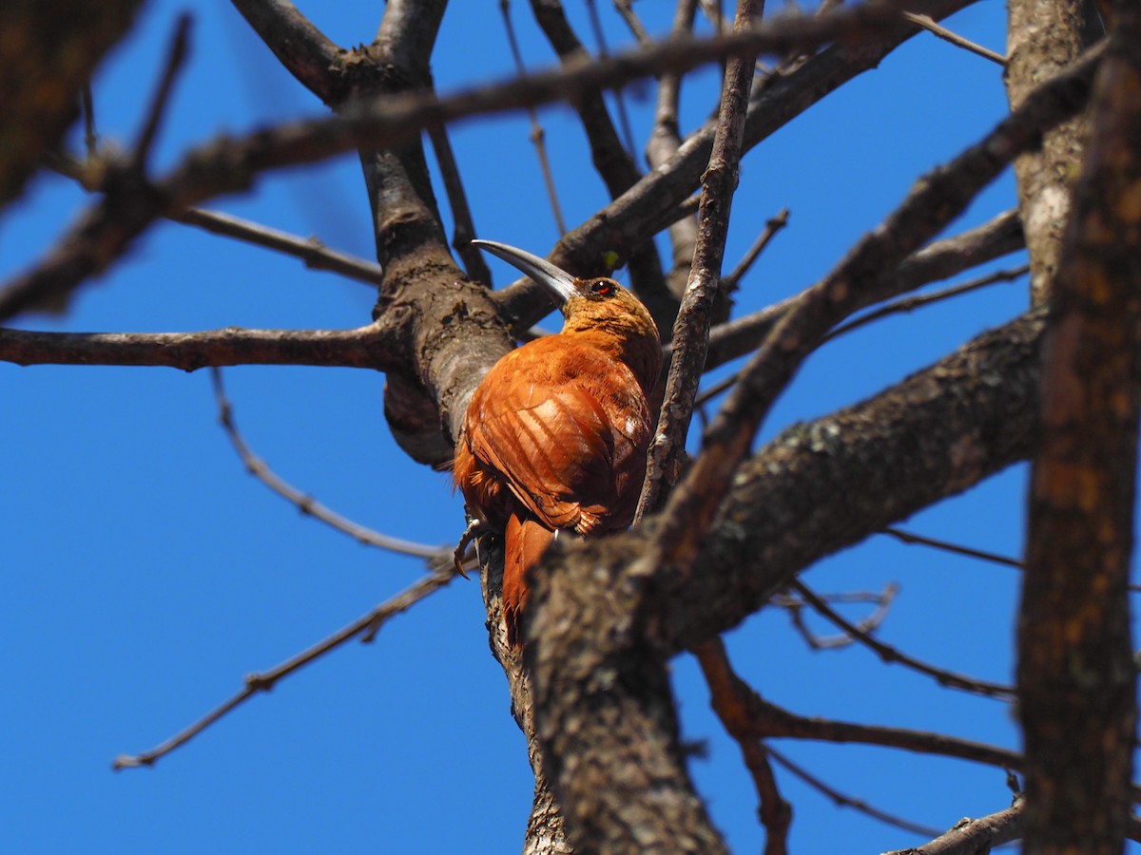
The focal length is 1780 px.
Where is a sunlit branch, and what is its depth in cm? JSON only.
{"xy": [297, 665], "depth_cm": 98.3}
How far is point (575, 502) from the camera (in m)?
0.899
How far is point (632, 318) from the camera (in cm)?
114.7
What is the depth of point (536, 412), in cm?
94.7
